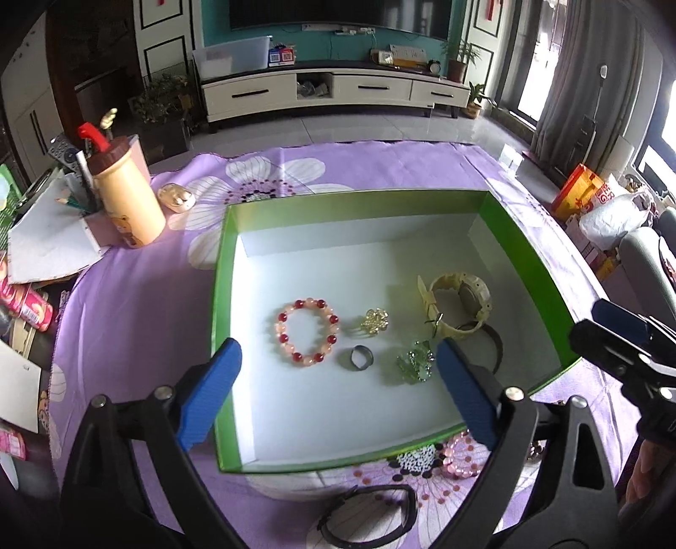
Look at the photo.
<question>In a per-half count of items, which half's total, left or right, does the cream watch not add to?</question>
<answer>Left</answer>
<question>If this photo were rotated 180 degrees, would the green box at <222, 270> end up left of centre?</question>
<answer>No</answer>
